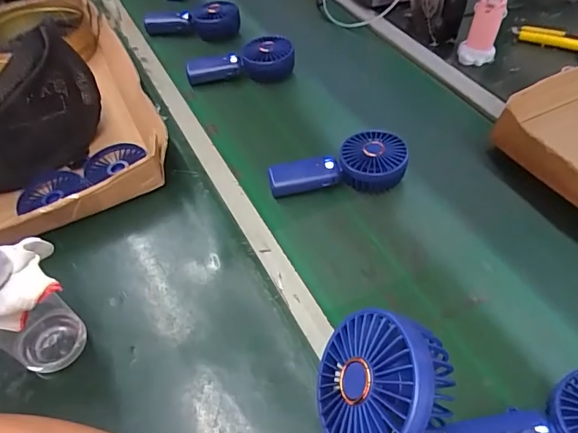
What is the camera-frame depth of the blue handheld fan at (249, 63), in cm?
74.6
